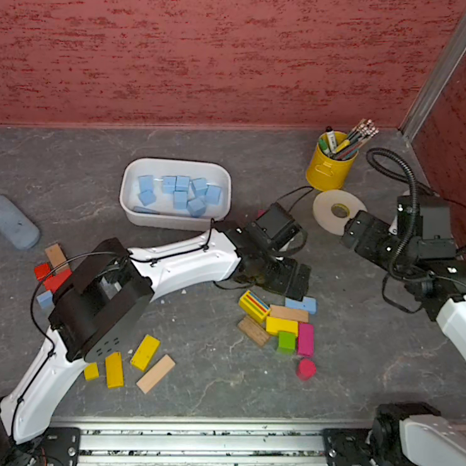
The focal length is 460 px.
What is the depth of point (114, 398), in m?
0.812
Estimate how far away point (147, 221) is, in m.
1.011
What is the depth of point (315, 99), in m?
1.185
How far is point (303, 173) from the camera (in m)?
1.145
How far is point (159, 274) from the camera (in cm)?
55.9
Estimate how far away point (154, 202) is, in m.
1.082
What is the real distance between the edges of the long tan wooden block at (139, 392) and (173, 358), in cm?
8.2
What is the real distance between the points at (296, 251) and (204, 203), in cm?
33.0
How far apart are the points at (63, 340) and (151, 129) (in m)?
0.756
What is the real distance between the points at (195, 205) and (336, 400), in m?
0.474
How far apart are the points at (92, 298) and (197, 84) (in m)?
0.709
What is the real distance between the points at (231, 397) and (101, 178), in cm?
57.3
